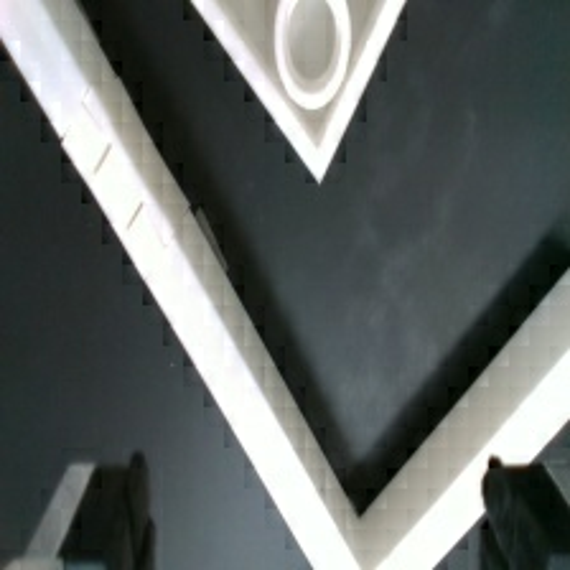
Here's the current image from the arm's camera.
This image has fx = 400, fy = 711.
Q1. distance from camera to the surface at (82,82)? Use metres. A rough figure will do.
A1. 0.18 m from the camera.

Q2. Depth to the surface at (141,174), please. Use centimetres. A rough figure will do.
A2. It's 19 cm away.

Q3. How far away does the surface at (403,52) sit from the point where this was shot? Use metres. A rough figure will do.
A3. Close to 0.20 m.

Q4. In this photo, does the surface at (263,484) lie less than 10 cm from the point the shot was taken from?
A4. No

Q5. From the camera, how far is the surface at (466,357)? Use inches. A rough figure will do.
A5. The depth is 9 in.

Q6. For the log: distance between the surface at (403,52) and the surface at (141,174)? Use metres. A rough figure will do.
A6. roughly 0.13 m

